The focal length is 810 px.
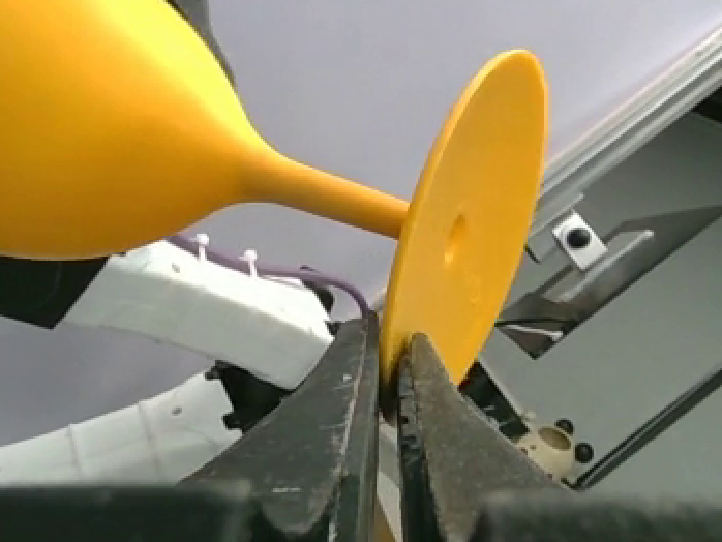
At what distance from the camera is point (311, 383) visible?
0.116 metres

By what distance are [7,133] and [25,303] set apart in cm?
27.3

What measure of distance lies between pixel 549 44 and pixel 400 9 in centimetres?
16.7

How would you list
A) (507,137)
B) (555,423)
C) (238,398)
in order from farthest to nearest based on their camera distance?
(555,423)
(238,398)
(507,137)

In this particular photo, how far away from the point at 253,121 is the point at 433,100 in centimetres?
18.0

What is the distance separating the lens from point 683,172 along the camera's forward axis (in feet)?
11.896

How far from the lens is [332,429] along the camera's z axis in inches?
3.84

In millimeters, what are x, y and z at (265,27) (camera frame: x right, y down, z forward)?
(-85, -218, 722)

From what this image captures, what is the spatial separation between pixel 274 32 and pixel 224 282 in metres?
0.325

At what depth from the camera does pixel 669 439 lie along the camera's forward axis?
289.6 centimetres

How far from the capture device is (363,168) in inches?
31.98

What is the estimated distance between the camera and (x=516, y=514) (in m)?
0.033

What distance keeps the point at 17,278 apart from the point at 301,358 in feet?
0.661

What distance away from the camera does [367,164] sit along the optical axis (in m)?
0.812

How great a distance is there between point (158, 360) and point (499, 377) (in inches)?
109.38

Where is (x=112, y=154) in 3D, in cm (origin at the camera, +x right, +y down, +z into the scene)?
(-4.6, -2.2, 15.2)

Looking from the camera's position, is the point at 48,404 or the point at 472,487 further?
the point at 48,404

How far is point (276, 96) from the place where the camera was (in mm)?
753

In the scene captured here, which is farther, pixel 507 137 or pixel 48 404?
pixel 48 404

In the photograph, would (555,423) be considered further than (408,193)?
Yes

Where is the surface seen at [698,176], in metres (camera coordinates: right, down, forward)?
(1.517, -0.423, 3.560)

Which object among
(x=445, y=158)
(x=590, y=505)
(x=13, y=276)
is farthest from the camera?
(x=13, y=276)

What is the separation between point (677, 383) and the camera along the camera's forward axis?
117.96 inches
